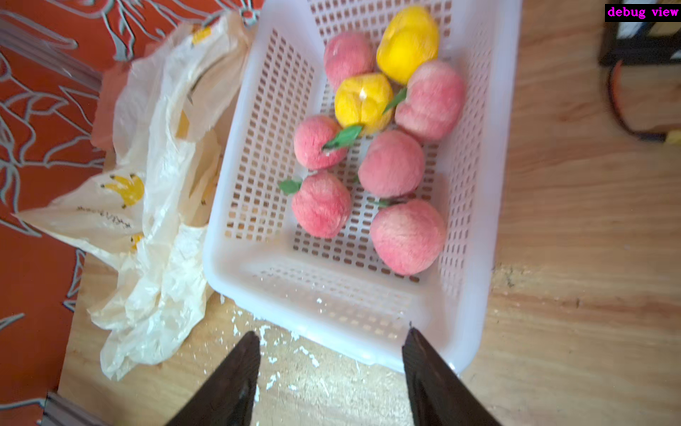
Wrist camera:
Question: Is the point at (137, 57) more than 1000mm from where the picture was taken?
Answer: No

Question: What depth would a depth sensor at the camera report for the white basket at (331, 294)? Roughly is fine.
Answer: ~242mm

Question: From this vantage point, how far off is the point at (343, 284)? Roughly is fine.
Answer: ~266mm

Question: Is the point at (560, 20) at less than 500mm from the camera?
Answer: Yes

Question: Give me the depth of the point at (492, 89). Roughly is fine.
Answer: ~169mm

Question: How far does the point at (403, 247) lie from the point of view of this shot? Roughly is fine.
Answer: ~211mm

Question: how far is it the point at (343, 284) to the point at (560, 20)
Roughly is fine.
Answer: ~351mm

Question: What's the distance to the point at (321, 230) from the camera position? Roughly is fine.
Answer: ~266mm

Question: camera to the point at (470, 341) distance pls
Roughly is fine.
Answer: ~151mm

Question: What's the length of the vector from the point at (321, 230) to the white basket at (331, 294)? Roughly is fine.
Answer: ~65mm

